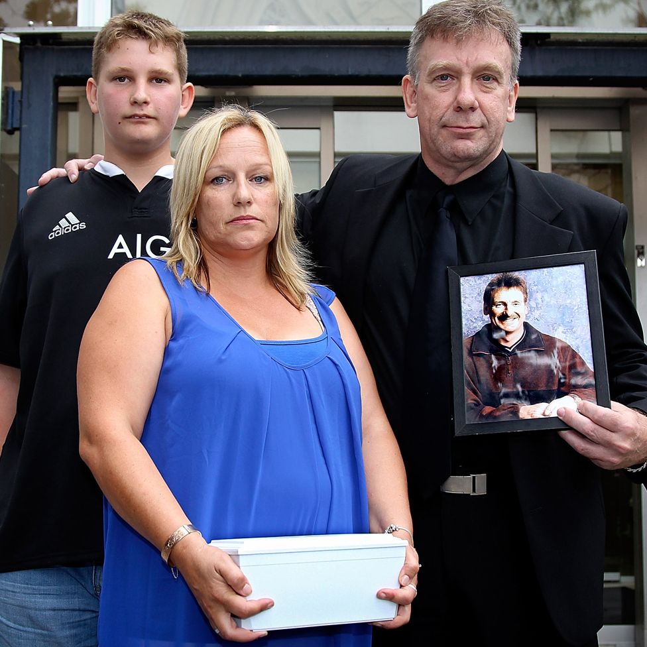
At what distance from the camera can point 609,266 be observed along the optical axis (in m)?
2.35

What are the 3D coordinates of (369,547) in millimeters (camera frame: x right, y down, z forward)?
(91, 440, 1682)

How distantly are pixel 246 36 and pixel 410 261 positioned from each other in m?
1.60

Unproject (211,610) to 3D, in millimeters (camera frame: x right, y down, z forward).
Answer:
(-214, 547, 1629)

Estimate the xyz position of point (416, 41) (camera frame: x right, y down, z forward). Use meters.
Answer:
(0.27, -0.83, 2.51)

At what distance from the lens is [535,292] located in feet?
6.91

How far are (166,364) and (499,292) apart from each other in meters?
0.85

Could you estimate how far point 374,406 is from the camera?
2.14 metres

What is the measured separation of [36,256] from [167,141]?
1.67 ft

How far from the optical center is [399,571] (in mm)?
1746

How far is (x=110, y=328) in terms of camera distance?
1.81 m

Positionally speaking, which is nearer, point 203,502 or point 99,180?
point 203,502

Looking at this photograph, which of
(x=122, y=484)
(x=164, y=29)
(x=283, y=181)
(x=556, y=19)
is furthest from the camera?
(x=556, y=19)

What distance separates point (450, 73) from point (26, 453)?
1530mm

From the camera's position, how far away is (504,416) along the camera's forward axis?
205 cm

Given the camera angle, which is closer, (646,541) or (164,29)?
(164,29)

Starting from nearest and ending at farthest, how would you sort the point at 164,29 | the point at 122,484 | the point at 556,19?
1. the point at 122,484
2. the point at 164,29
3. the point at 556,19

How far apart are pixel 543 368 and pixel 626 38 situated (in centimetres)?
204

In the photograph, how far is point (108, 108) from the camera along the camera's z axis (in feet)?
7.87

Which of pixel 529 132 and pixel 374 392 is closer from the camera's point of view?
pixel 374 392

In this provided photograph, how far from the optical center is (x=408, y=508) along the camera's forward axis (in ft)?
6.64

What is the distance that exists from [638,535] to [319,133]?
2.69 metres

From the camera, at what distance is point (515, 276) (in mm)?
2123
